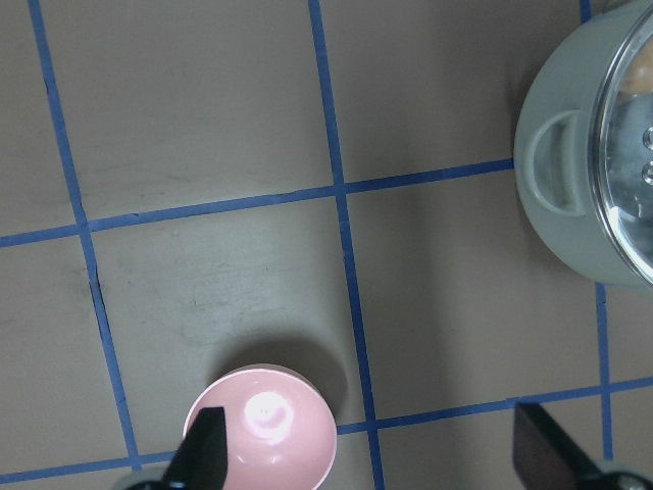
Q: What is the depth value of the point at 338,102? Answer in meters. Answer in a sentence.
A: It's 0.425m away.
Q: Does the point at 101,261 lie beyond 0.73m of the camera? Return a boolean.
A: False
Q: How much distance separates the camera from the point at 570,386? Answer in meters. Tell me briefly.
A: Looks like 0.475m.
